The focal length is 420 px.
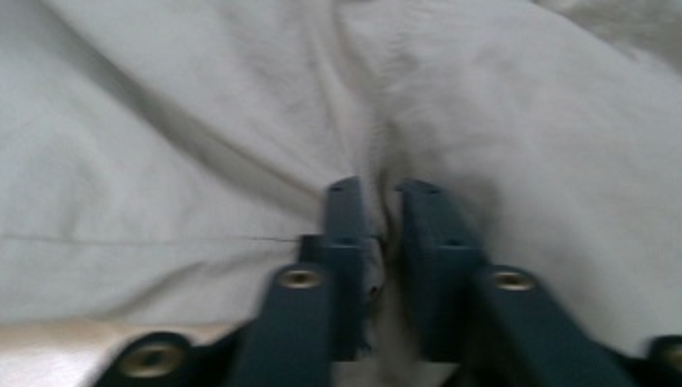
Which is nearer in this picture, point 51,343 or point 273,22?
point 51,343

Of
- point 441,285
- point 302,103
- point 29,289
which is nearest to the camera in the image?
point 441,285

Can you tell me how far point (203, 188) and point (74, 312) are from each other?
1.77 inches

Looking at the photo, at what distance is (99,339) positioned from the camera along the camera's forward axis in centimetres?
9.9

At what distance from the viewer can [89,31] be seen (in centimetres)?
14.0

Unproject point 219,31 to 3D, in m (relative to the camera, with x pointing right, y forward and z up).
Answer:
(-0.042, 0.147, 0.056)

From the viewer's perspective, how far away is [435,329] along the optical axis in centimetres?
7.7

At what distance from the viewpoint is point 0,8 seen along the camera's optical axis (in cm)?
15.1

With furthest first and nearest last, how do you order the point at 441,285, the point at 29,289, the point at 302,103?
the point at 302,103 > the point at 29,289 > the point at 441,285

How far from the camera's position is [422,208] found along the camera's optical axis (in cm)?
8.9

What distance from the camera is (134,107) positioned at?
13.5 cm

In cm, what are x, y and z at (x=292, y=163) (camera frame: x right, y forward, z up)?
(-1.4, 12.4, 0.9)

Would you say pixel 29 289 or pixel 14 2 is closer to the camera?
pixel 29 289

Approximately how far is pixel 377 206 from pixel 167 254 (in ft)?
0.191

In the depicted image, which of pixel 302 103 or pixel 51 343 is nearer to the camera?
pixel 51 343

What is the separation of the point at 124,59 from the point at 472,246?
12.3 centimetres

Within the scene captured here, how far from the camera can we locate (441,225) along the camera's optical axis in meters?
0.082

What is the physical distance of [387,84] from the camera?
0.136m

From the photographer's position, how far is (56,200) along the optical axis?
0.378ft

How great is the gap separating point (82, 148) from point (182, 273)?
0.169 ft

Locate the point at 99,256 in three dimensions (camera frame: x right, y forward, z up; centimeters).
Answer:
(-6.2, 10.8, -1.6)

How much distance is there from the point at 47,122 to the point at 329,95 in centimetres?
8.6

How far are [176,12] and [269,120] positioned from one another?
0.192 ft
